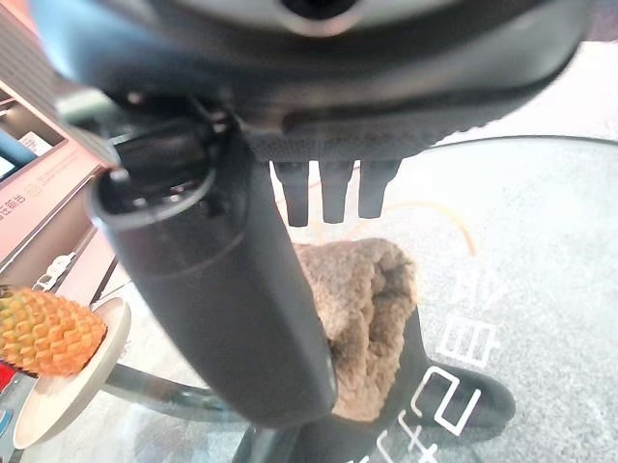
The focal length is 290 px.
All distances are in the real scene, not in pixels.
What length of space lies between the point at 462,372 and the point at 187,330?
0.134 m

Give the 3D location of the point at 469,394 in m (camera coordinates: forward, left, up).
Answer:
(0.133, -0.074, -0.071)

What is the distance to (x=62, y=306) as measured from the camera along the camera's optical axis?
1.040 feet

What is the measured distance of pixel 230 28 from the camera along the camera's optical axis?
40mm

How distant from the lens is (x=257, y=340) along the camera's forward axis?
6.9cm

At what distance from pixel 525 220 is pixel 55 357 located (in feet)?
1.419

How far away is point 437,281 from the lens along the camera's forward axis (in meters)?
0.180

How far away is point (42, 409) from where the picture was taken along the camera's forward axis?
30.4cm

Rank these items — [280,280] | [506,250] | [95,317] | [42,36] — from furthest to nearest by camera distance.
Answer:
[95,317]
[506,250]
[280,280]
[42,36]

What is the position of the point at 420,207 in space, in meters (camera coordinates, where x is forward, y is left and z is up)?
(0.228, -0.088, 0.026)

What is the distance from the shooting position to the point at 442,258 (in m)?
0.187

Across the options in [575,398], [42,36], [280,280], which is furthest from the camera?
[575,398]

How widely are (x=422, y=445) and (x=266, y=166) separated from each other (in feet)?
0.460

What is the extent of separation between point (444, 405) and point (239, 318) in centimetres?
12.2

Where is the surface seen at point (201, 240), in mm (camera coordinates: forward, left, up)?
(52, 19, 0)

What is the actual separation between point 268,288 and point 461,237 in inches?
6.54

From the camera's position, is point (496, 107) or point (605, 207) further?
point (605, 207)

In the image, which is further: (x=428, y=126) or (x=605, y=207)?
(x=605, y=207)

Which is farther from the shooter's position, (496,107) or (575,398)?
(575,398)

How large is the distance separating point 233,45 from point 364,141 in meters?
0.030

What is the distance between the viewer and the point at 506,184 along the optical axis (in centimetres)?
19.1

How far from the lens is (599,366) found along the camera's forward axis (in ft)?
0.368

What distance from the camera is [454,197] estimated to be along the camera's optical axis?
21.3cm
